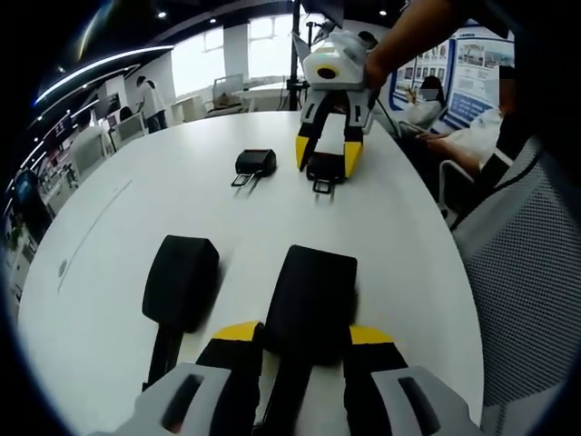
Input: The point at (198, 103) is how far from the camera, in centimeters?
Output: Around 306.2 centimeters
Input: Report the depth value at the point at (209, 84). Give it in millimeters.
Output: Around 3162 millimeters
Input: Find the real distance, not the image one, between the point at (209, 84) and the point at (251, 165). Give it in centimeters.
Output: Around 500.3 centimeters
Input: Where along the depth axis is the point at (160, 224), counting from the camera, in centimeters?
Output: Around 19.0 centimeters
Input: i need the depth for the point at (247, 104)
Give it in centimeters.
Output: Around 202.7 centimeters
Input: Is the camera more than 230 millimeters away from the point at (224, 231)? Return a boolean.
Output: False
